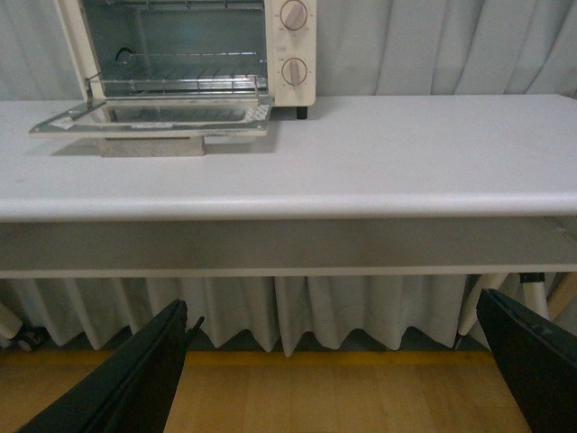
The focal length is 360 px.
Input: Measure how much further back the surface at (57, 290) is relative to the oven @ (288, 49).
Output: ~42.0 centimetres
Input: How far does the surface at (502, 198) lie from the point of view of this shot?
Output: ~37.9 centimetres
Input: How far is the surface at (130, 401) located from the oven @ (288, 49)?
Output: ~53.1 centimetres
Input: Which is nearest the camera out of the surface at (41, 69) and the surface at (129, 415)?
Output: the surface at (129, 415)
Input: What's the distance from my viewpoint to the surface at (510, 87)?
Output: ~70.5 centimetres
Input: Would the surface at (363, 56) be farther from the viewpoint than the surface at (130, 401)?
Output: yes
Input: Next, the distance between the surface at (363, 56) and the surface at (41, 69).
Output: ~61.2 centimetres
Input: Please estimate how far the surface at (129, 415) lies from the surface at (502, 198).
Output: ~40.7 centimetres
